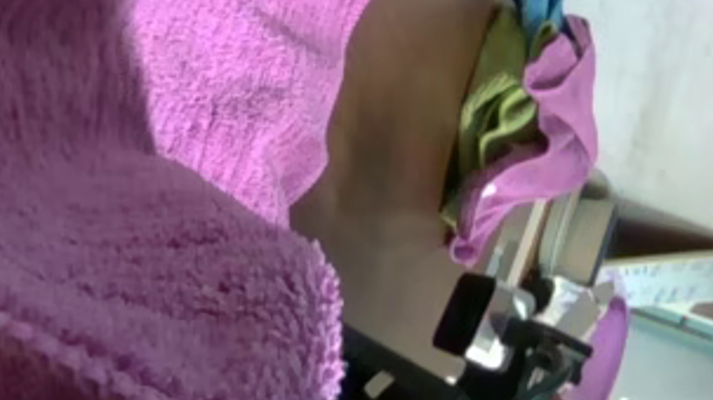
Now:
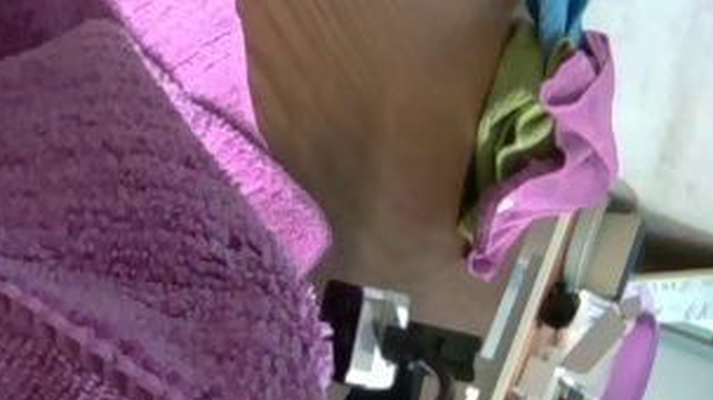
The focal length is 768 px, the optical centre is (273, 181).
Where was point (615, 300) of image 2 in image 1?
[589, 285]
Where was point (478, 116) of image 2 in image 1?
[461, 101]
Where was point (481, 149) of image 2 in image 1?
[463, 135]
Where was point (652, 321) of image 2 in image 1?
[624, 305]
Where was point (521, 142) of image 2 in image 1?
[504, 127]
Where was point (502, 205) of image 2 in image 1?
[485, 191]
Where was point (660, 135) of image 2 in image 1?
[633, 121]
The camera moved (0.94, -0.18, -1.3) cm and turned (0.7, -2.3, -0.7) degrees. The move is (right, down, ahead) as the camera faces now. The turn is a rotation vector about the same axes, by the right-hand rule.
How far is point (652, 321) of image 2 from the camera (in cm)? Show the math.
Match in image 1: (624, 305)
Lens distortion: small
Without the rotation = (624, 305) rotated by (-0.7, 2.3, 0.7) degrees = (661, 322)
Parallax in x = 661 − 652 = 9 px, too small to triangulate
Depth ≈ 179.9 cm
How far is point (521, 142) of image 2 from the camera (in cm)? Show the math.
Match in image 1: (504, 127)
Lens distortion: small
Without the rotation = (504, 127) rotated by (-0.7, 2.3, 0.7) degrees = (538, 139)
Parallax in x = 538 − 521 = 17 px
Pixels from centre = 538 − 273 = 265 px
Depth = (focal length × move right − pixels from centre × move ahead) / parallax = (768 × 0.94 − 265 × (-1.3)) / 17 = (721.92 − (-344.5)) / 17 = 1066.42 / 17 = 62.7 cm
